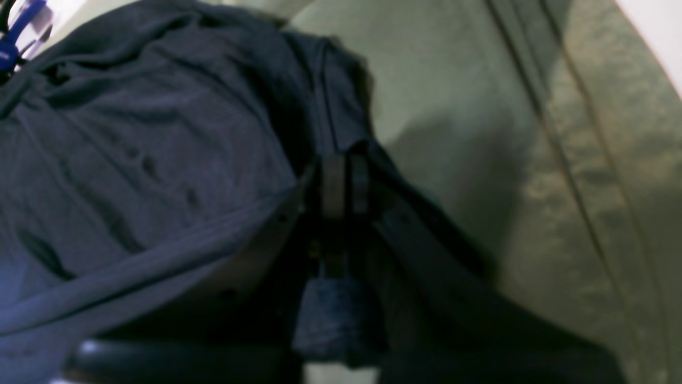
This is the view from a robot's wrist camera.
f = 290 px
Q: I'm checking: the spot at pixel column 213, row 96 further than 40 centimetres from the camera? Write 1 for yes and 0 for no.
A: 0
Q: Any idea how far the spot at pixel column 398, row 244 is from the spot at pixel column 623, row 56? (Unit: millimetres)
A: roughly 114 millimetres
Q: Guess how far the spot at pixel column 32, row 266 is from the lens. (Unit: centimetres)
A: roughly 21.7 centimetres
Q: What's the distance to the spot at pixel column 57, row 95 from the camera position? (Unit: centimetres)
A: roughly 28.1 centimetres
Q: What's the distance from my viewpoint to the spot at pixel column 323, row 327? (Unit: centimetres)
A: roughly 11.9 centimetres
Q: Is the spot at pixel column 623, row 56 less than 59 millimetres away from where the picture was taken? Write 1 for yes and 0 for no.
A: 0
